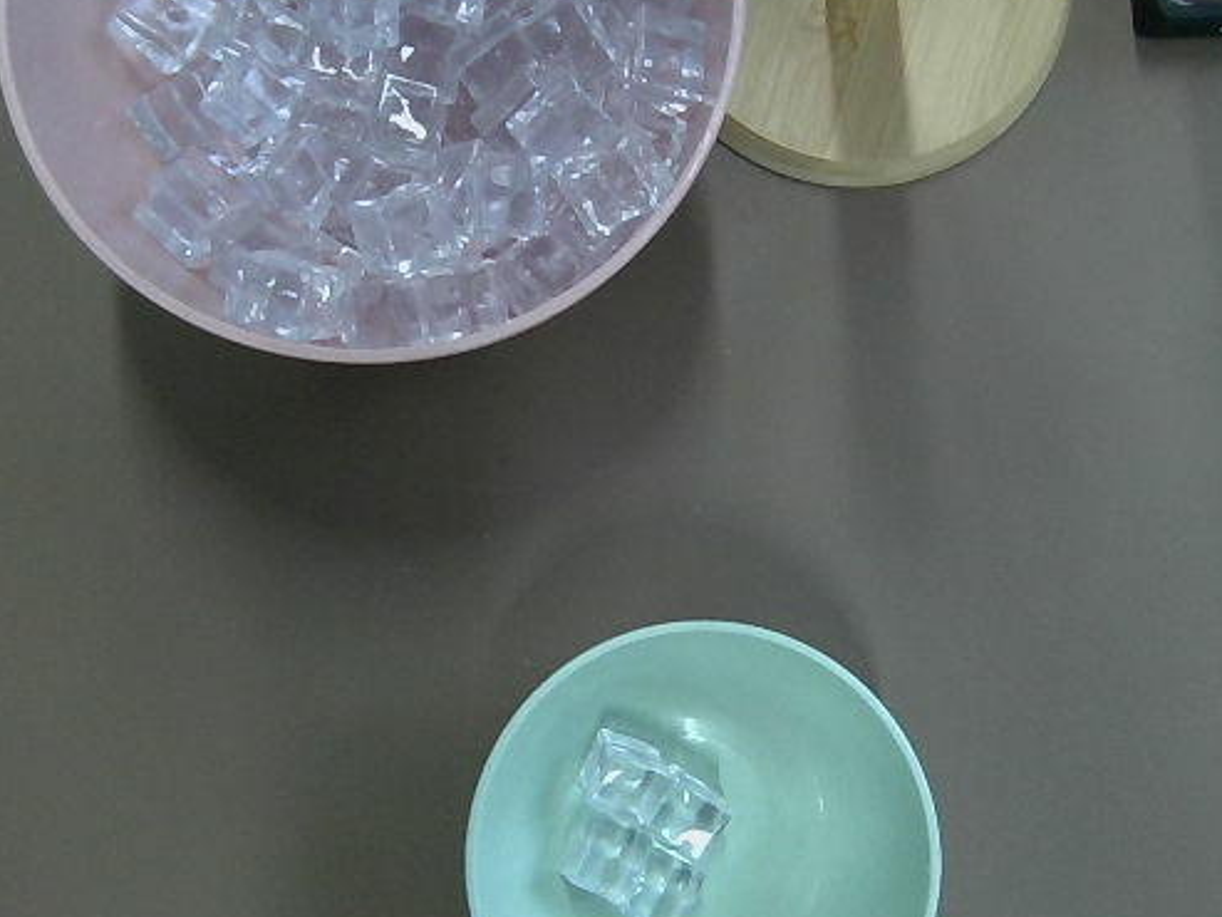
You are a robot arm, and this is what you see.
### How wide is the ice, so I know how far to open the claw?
4.3 cm

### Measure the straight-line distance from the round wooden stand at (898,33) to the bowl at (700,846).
28.2 cm

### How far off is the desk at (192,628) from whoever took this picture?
38.7 cm

